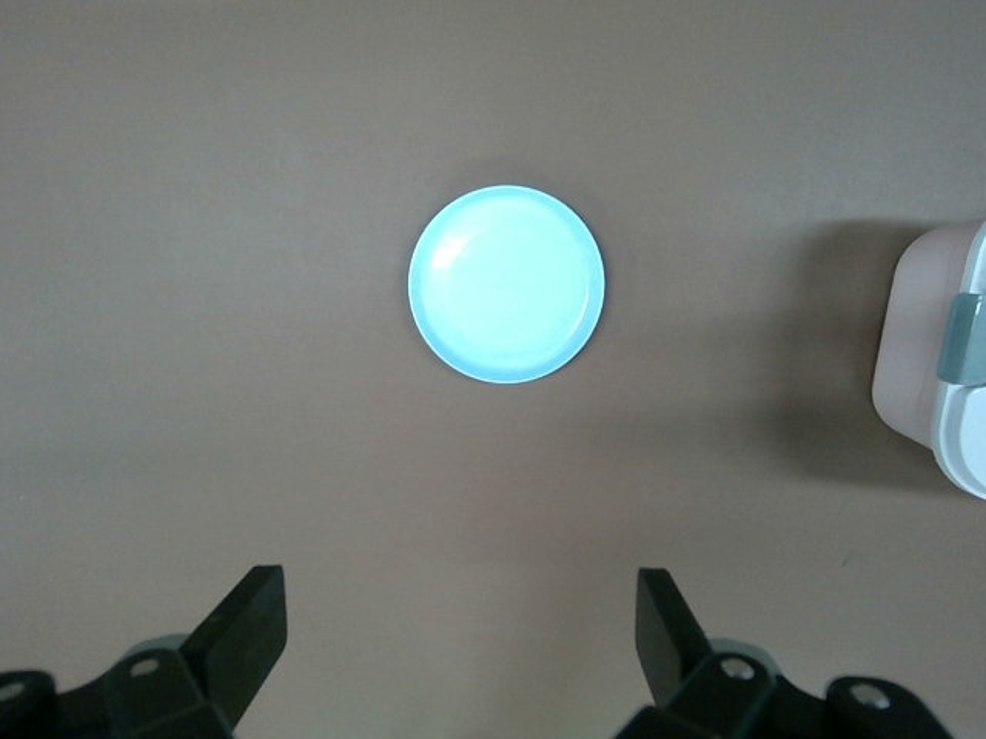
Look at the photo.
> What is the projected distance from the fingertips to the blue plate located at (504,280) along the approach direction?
About 0.423 m
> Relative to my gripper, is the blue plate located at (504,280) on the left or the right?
Right
